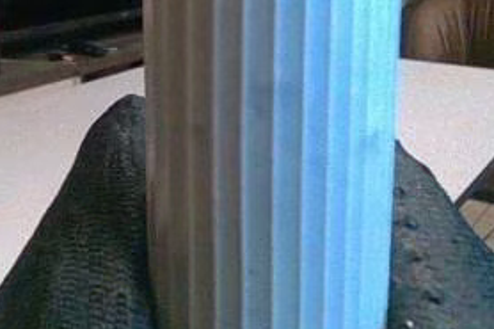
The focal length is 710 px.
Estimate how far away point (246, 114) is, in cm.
5.9
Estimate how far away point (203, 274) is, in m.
0.061
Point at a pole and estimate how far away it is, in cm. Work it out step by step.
Location: (278, 82)
Edges: (146, 81), (395, 81)
Size in the image = 395 - 146 = 249 px
Real size ≈ 2.2 cm
Distance from the camera = focal length · real size / size in the image = 710 · 2.2 / 249 = 6.3 cm
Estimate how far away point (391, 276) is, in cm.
6.4
